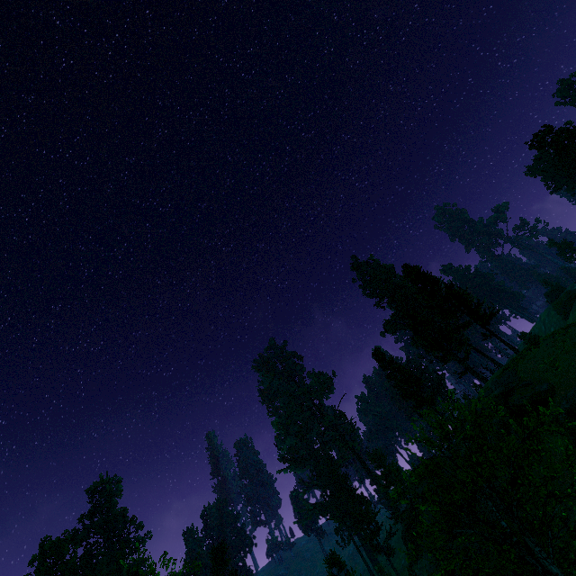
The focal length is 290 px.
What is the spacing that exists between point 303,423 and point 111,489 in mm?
52999

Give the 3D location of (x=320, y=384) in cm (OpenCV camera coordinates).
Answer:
(845, 2488, 7406)

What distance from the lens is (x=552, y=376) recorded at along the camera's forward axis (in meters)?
23.0

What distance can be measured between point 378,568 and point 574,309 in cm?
5891

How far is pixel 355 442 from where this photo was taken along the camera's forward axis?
67562 millimetres

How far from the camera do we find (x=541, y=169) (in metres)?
70.2

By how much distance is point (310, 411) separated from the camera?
258ft

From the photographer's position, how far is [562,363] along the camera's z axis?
22891mm

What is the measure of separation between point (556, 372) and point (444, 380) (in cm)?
4914

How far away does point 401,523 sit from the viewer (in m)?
60.6

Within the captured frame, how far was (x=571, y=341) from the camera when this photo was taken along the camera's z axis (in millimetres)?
23375

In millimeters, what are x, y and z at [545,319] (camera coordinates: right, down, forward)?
(62896, 7574, 70250)

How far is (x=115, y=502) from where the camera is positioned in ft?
246

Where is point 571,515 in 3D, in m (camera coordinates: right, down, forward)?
(18.22, 14.59, 18.48)

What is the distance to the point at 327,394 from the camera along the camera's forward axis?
261 feet
